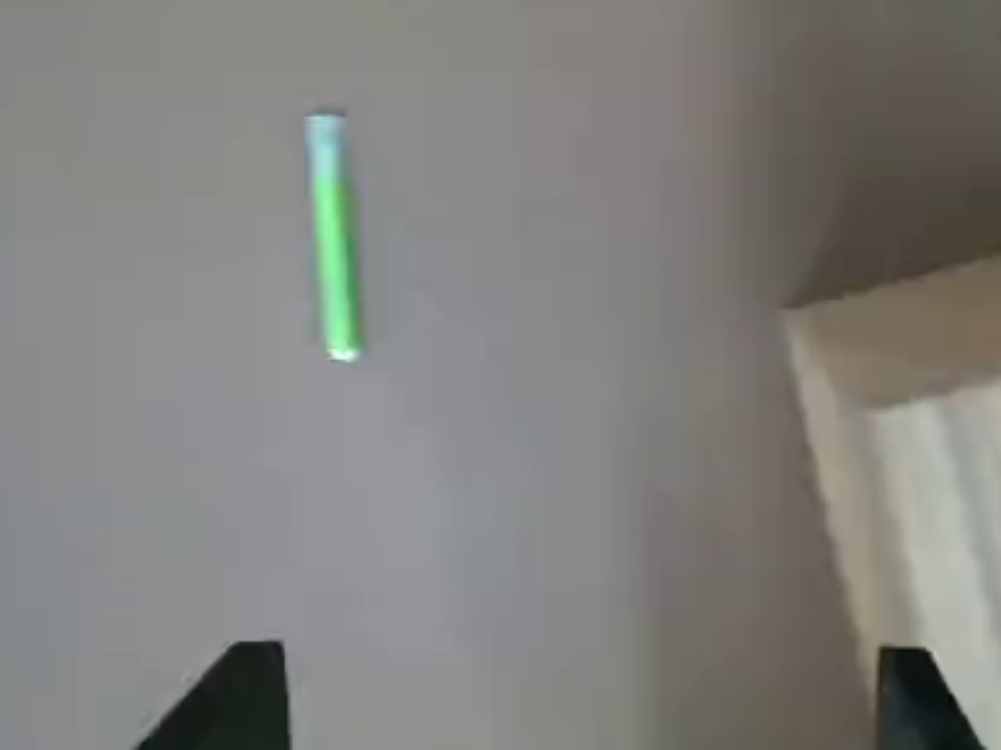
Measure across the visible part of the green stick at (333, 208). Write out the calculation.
Real size ≈ 13.4 cm
Edges: (327, 111), (343, 359)
Apparent size = √((343 - 327)² + (359 - 111)²) = 249 px
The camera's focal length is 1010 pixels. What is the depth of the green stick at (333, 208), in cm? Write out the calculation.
Depth = focal length · real size / apparent size = 1010 · 13.4 / 249 = 54.4 cm
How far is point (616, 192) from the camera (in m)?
0.545
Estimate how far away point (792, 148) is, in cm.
54.2
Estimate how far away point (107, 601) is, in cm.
57.8
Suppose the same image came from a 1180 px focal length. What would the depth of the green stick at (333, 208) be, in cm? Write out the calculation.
Depth = focal length · real size / apparent size = 1180 · 13.4 / 249 = 63.5 cm
